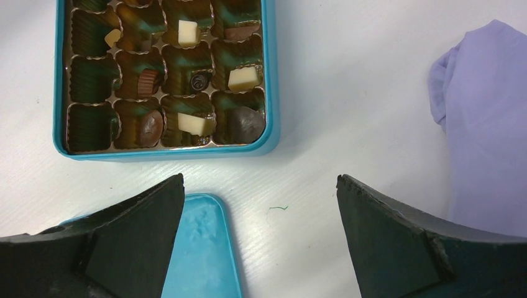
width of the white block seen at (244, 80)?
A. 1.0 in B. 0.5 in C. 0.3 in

A

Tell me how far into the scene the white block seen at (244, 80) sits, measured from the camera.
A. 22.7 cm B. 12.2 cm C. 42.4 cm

A

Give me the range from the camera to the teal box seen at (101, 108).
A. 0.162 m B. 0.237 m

B

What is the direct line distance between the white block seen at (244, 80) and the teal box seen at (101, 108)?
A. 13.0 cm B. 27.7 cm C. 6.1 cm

A

